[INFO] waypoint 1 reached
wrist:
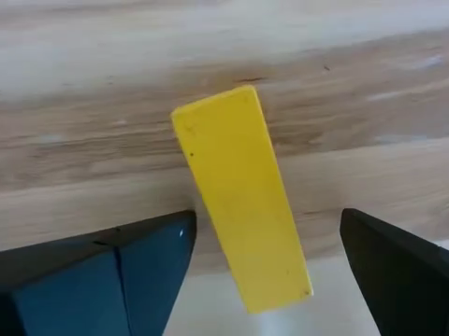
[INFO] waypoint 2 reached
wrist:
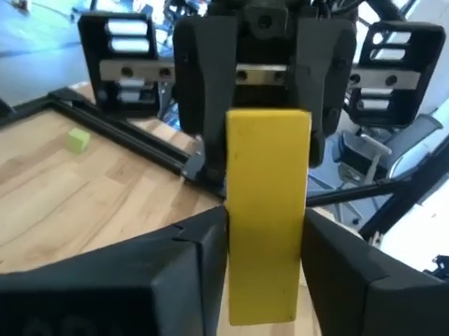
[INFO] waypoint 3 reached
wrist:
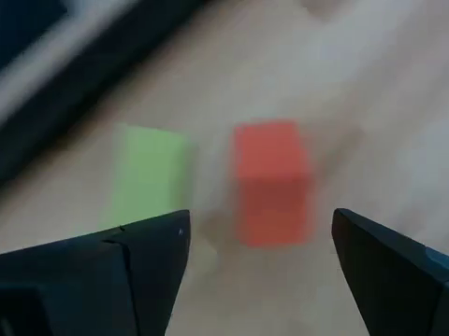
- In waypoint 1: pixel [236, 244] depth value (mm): 97
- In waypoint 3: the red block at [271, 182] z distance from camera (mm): 131
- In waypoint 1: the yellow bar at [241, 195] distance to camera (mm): 92
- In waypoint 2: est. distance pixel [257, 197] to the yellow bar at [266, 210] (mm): 5
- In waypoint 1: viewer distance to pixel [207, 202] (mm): 91
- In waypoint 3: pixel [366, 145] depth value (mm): 142
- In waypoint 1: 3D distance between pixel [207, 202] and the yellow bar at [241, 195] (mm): 11
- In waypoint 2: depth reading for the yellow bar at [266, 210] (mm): 98
